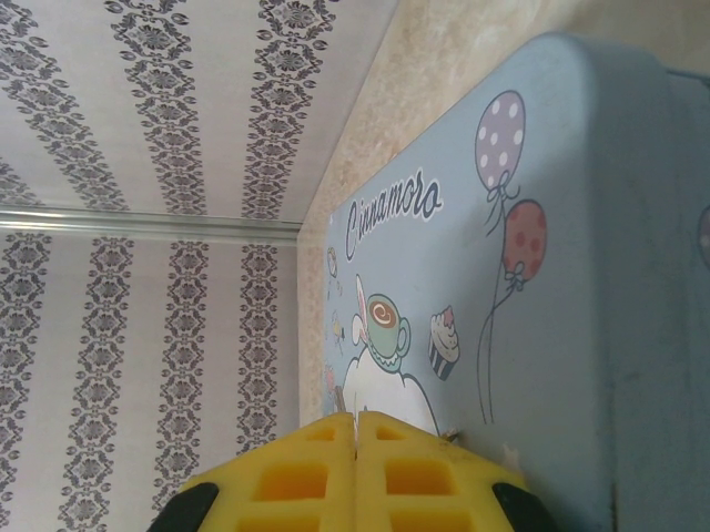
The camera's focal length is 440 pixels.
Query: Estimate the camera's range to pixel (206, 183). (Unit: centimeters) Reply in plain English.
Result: In this image, the depth of pixel (206, 183) is roughly 71.1 cm.
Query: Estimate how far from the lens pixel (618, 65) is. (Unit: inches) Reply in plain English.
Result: The depth of pixel (618, 65) is 2.4 in.
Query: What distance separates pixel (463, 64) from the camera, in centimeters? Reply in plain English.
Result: In this image, the depth of pixel (463, 64) is roughly 24.3 cm.
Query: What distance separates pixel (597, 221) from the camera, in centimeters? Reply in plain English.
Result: Looking through the camera, pixel (597, 221) is about 5.9 cm away.
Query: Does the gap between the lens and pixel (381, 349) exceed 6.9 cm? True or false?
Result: True
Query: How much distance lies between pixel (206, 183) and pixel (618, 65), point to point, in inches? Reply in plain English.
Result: Measured point to point, pixel (206, 183) and pixel (618, 65) are 28.2 in apart.
